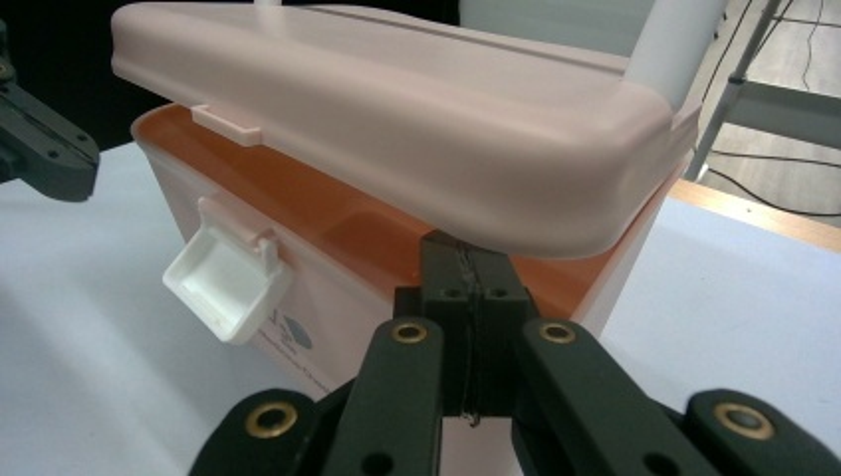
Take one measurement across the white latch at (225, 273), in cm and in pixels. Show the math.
True span ≈ 4.1 cm
Edge pixels: (200, 316), (260, 217)
Span in the image = sqrt((260 - 200)^2 + (316 - 217)^2) = 116 px
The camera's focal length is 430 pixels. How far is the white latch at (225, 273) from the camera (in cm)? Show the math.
Depth = focal length * true span / span in the image = 430 * 4.1 / 116 = 15.2 cm
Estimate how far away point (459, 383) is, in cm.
7.9
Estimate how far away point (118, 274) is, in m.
0.302
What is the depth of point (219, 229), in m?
0.152
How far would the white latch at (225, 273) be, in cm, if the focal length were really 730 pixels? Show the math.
Depth = focal length * true span / span in the image = 730 * 4.1 / 116 = 25.8 cm
